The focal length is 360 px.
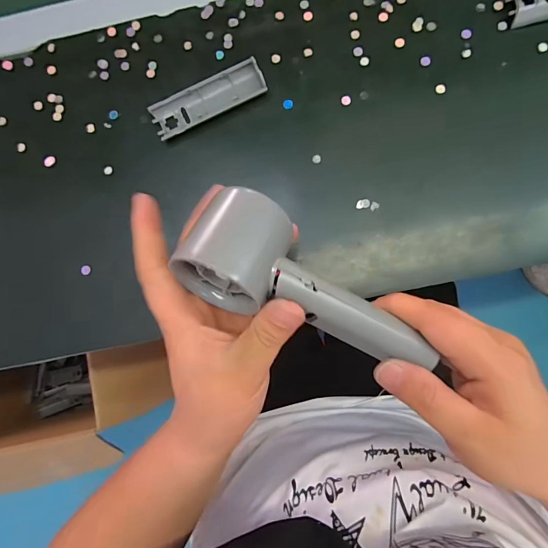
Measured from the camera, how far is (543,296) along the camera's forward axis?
103.2 centimetres

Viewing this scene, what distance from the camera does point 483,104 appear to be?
1.016 feet

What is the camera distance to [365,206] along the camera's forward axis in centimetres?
30.8

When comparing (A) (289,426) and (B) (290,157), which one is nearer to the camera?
(B) (290,157)

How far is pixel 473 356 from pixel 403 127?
21.1 cm

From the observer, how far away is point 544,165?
11.97 inches

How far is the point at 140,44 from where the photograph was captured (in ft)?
1.125

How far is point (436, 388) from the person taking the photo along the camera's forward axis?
0.194 meters

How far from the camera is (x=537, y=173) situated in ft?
0.995

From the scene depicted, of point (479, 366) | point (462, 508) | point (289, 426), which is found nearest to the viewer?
point (479, 366)

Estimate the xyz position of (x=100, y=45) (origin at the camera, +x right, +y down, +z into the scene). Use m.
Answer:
(-0.168, -0.221, 0.345)

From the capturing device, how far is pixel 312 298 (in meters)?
0.197

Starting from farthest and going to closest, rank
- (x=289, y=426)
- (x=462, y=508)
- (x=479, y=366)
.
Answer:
(x=289, y=426)
(x=462, y=508)
(x=479, y=366)

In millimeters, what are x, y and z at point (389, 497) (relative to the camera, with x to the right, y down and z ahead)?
(93, 178, 290)

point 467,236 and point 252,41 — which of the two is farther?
point 252,41

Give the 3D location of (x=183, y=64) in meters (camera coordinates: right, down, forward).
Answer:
(-0.085, -0.198, 0.337)

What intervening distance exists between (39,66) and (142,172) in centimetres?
15.4

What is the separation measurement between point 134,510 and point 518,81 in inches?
18.05

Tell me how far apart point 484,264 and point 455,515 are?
0.193 m

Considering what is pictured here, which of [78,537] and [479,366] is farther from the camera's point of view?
[78,537]

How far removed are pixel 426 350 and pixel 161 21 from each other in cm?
37.2

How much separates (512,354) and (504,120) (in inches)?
8.96

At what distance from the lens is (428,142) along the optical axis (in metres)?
0.310
